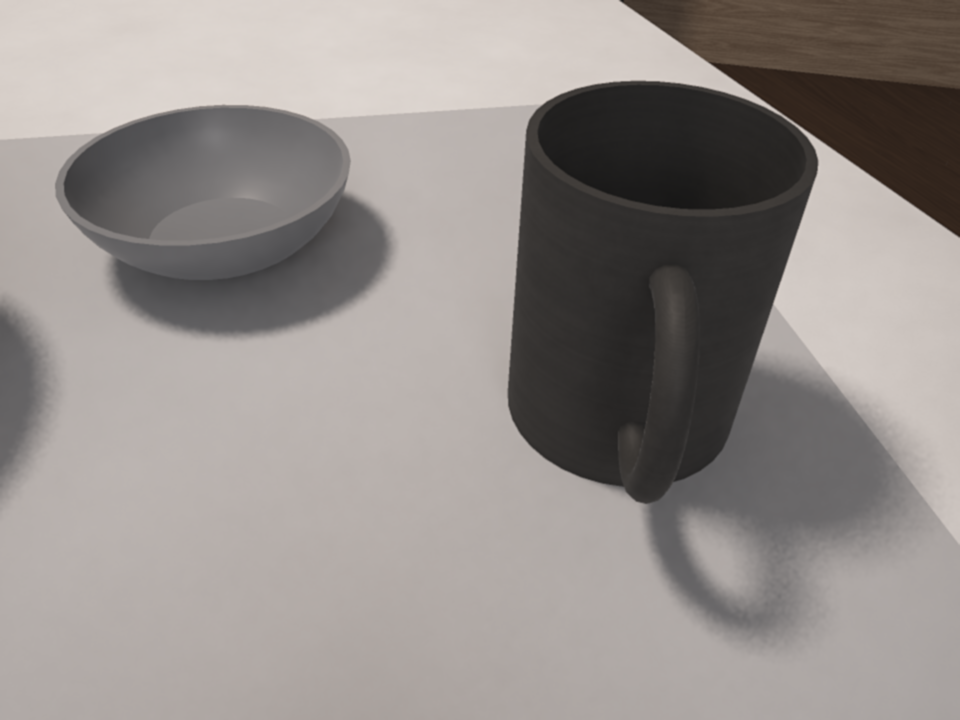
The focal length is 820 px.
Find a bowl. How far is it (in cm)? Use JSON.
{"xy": [205, 189], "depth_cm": 36.3}
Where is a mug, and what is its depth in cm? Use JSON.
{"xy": [640, 252], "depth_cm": 19.7}
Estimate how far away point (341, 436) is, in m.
0.264
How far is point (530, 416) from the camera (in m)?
0.256
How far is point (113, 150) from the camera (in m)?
0.341
